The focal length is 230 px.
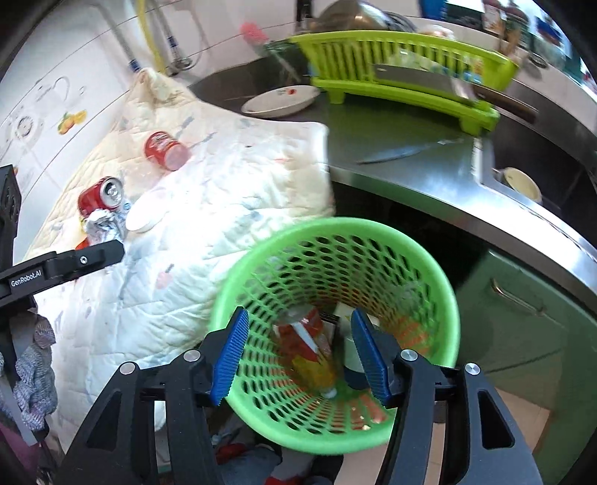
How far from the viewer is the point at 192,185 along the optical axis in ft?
1.12

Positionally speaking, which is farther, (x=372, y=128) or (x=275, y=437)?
(x=372, y=128)

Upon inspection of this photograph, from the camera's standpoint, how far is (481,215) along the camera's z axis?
0.686 feet

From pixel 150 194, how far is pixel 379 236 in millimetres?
380

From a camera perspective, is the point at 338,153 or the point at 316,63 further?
the point at 316,63

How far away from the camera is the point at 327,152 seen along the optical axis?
32.5cm

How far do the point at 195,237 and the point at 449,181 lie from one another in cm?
34.4

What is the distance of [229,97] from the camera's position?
0.66 m

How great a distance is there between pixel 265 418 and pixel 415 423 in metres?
0.20

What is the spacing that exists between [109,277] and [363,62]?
58.7 cm

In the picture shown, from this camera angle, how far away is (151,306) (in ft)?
0.78

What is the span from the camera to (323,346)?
335 millimetres

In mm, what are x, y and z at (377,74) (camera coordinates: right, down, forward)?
(143, -321, 299)

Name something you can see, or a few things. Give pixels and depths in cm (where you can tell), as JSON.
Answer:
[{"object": "sink", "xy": [541, 168]}, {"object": "knife", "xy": [407, 151], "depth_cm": 29.2}, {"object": "lime dish rack", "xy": [398, 92], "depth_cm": 30.9}, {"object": "white plate", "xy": [280, 101], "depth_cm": 48.8}, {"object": "basket", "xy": [336, 231], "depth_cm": 29.3}, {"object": "can", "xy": [355, 358]}]

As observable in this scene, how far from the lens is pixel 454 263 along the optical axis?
1.185 ft

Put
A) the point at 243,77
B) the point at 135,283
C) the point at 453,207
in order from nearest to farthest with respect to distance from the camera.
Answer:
the point at 453,207, the point at 135,283, the point at 243,77

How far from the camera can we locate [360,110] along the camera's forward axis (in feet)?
1.29

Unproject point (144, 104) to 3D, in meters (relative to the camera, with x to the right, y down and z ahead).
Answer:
(-0.383, -0.373, 0.384)
